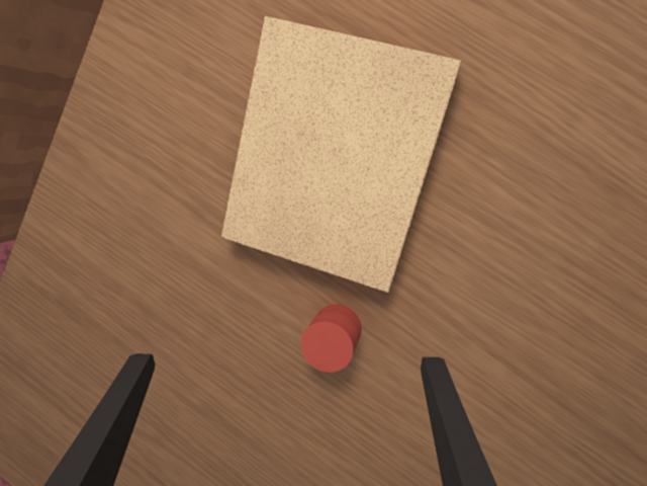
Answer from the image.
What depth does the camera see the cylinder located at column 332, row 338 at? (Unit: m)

0.315 m.

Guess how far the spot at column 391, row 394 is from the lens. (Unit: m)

Around 0.353 m.

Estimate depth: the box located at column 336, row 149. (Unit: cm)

29.7 cm, roughly.

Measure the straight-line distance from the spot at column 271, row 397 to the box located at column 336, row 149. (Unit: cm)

They're about 22.0 cm apart.

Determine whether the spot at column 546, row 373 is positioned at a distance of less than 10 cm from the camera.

No.

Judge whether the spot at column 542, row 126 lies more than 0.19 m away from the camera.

Yes.

